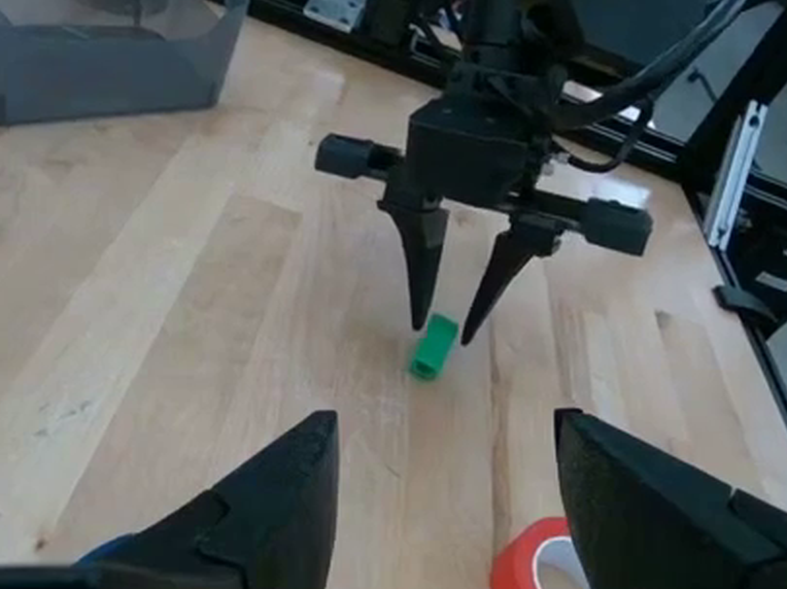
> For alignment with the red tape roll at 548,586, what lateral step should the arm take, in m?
For the red tape roll at 548,586: 0.063 metres right.
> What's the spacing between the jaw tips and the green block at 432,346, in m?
I'd put it at 0.249 metres.
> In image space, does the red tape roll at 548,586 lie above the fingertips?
No.
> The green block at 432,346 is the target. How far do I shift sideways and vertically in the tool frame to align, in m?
Aligning the claw with the green block at 432,346 in the gripper's frame takes 0.015 metres right and 0.081 metres down.
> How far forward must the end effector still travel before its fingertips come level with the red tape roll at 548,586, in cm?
Roughly 13.1 centimetres.
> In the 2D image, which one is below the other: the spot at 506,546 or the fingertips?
In the 2D image, the spot at 506,546 is below the fingertips.
